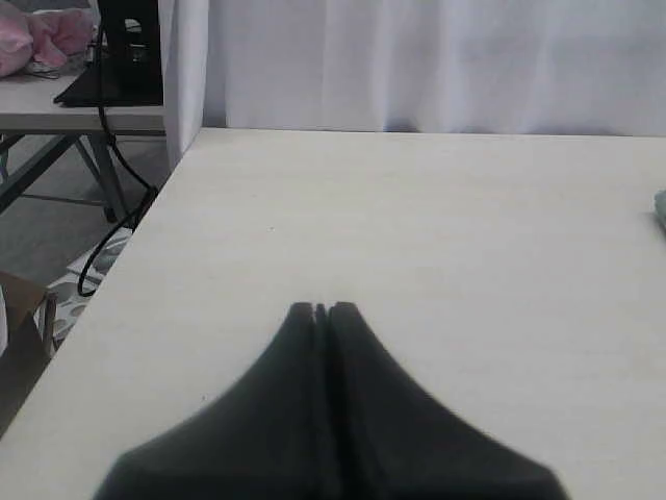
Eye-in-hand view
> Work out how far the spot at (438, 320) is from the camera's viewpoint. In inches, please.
Approximately 15.1 inches.
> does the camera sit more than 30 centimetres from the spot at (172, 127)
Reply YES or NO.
YES
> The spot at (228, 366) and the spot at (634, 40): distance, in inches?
Estimated: 22.5 inches.
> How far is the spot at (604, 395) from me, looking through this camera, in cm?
Depth: 32.1 centimetres.
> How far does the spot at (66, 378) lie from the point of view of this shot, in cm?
That's 35.0 centimetres.
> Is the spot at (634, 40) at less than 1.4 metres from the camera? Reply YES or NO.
YES
